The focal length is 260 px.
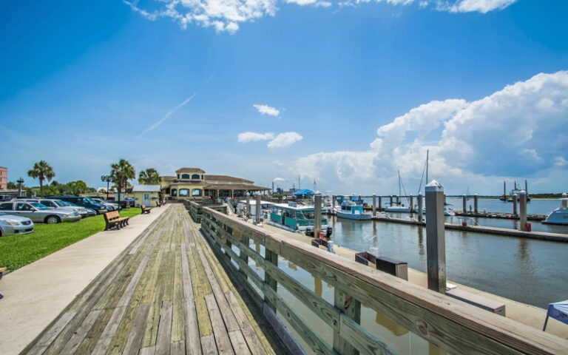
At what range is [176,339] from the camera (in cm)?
276

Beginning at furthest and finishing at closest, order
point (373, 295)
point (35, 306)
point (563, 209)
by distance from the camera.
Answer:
point (563, 209) → point (35, 306) → point (373, 295)

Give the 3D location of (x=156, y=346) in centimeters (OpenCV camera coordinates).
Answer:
(-130, 172, 262)

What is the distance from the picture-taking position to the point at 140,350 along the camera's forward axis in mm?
2545

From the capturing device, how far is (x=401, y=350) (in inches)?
210

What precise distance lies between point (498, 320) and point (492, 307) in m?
6.23

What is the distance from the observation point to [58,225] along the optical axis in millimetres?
13359

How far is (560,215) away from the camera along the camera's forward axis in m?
28.7

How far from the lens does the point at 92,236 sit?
10039 millimetres

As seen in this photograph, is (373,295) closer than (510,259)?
Yes

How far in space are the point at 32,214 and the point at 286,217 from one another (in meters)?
17.2

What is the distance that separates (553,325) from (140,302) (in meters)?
9.19

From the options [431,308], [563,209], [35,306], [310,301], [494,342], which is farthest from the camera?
[563,209]

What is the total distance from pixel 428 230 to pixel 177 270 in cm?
541

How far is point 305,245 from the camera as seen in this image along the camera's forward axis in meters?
2.58

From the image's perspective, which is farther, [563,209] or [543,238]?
[563,209]

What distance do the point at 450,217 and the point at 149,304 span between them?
44401 millimetres

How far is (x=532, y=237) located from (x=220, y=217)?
25.8m

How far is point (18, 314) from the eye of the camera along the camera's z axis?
346cm

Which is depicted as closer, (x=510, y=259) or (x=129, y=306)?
(x=129, y=306)

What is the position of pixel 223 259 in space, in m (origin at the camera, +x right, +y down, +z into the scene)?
(-1.37, 1.86, 5.86)

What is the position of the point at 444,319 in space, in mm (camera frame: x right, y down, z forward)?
(707, 629, 1138)

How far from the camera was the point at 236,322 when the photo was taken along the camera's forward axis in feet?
10.1
